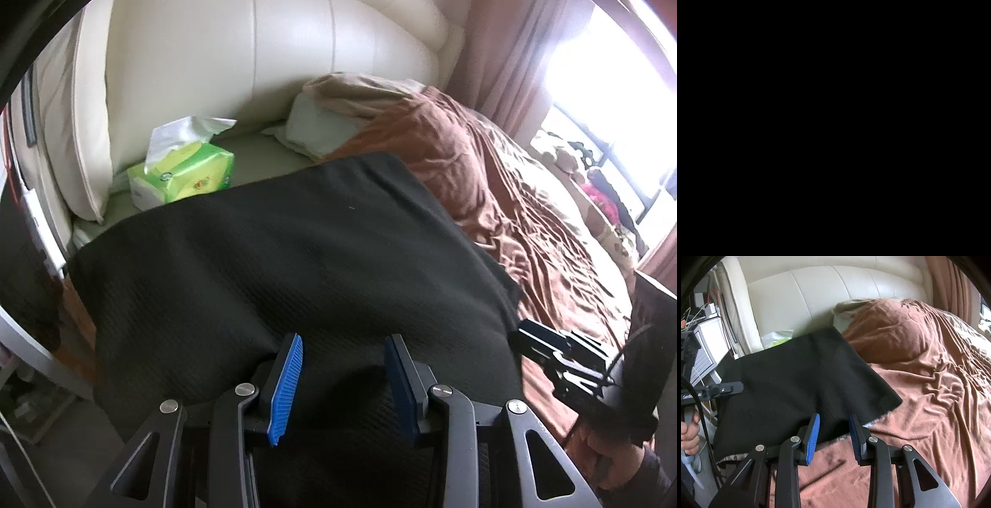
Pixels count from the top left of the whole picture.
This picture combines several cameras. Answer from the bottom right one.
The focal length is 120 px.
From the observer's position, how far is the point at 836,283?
0.37 m

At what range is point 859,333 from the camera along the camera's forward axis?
0.953 feet

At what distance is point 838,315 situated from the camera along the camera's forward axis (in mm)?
372

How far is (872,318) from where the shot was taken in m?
0.27

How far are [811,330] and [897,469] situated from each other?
526 millimetres

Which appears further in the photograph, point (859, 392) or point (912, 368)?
point (912, 368)

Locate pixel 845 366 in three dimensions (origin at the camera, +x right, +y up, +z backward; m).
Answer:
(0.012, 0.031, -0.160)

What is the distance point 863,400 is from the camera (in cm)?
13.3

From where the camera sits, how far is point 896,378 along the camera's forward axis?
24.4 centimetres

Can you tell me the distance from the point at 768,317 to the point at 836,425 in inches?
18.30

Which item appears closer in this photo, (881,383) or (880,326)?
(881,383)

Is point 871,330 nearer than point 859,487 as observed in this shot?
No

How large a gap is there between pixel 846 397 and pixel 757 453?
0.10 metres

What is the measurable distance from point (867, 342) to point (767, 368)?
0.735 feet

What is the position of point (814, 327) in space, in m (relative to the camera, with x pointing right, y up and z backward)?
(-0.090, 0.258, -0.463)

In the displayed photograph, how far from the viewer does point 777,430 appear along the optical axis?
0.12m

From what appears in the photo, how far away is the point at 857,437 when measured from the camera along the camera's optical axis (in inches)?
3.16
